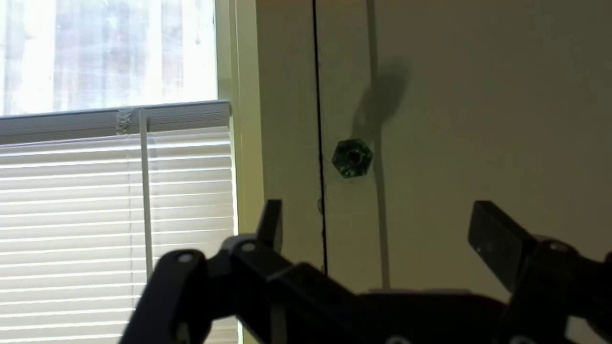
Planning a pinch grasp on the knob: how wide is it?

~3.0 cm

